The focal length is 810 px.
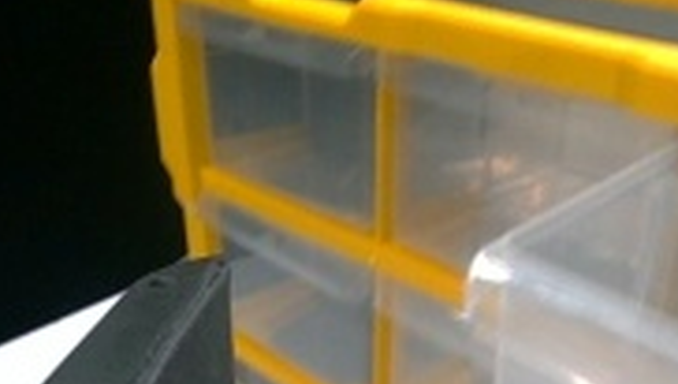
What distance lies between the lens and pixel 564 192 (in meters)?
0.26

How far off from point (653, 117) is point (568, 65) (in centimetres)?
3.2

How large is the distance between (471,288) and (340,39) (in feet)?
0.56

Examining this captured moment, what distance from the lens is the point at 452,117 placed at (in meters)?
0.29

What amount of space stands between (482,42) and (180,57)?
174 millimetres

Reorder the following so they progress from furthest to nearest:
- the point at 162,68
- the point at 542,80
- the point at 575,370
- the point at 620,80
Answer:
the point at 162,68
the point at 542,80
the point at 620,80
the point at 575,370

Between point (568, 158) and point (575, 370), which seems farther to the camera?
point (568, 158)

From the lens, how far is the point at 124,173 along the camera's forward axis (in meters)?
1.47

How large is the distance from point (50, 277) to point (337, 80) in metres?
1.22

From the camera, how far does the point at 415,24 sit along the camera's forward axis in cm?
28.2

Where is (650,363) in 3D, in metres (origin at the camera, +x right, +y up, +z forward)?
(0.054, -0.029, 0.134)

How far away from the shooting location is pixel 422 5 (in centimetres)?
28.3

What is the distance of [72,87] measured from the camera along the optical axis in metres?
1.36

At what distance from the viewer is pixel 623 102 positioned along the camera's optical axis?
0.755 ft

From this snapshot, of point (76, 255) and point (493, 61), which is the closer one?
point (493, 61)

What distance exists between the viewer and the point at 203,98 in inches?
15.86

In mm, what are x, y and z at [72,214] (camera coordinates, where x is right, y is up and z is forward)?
(-449, -41, 1422)

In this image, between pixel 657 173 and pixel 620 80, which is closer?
pixel 657 173

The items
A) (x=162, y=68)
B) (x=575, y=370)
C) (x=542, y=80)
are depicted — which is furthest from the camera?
(x=162, y=68)

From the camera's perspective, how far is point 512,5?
0.914ft

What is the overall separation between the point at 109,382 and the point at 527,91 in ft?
0.69

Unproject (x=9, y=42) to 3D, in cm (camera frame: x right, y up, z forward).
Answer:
(-48.2, 21.7, 126.5)

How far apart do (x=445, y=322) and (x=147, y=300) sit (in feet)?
0.80
